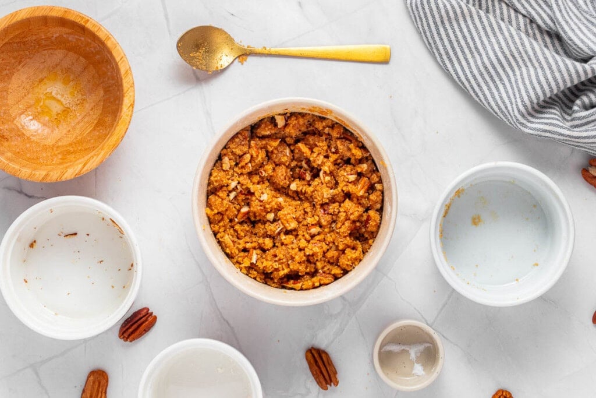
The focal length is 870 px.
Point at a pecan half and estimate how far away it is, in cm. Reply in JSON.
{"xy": [321, 367], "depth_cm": 63.6}
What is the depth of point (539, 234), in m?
0.634
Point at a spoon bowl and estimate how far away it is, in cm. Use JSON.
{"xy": [208, 48], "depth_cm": 63.2}
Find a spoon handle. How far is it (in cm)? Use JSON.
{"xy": [331, 52], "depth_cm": 63.7}
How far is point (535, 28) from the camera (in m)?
0.636
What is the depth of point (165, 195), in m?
0.635
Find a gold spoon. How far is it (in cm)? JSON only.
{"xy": [228, 49], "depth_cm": 63.5}
